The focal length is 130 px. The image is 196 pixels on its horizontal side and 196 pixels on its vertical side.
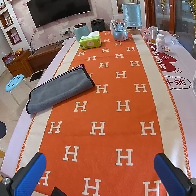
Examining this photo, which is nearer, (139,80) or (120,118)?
(120,118)

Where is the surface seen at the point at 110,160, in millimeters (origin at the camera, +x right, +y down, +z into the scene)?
(33, 160, 302)

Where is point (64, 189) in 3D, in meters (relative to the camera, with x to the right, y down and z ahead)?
(-0.090, 0.235, 0.262)

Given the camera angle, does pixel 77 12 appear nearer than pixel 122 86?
No

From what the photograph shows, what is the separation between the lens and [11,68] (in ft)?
7.340

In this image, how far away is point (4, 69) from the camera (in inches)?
122.45

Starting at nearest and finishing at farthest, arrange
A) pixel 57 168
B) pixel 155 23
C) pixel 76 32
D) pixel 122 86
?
pixel 57 168 < pixel 122 86 < pixel 76 32 < pixel 155 23

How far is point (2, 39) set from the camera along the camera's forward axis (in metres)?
2.706

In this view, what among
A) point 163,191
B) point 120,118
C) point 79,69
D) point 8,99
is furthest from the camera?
point 8,99

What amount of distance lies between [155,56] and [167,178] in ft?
2.172

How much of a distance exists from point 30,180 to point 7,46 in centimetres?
416.9

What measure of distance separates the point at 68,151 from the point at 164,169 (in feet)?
1.026

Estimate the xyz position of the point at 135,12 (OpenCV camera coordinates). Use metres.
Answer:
(0.265, -0.629, 0.753)

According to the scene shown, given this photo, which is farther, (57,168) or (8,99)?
(8,99)

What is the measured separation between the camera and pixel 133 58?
0.629 metres

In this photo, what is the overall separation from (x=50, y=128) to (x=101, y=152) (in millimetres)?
204

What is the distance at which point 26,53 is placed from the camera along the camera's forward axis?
2.267 m

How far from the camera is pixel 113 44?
0.800m

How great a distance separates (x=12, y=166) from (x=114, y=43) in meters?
0.865

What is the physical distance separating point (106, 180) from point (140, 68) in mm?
479

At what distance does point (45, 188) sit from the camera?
268mm

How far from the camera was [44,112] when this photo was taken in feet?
1.563

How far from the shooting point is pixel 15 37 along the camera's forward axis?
85.26 inches
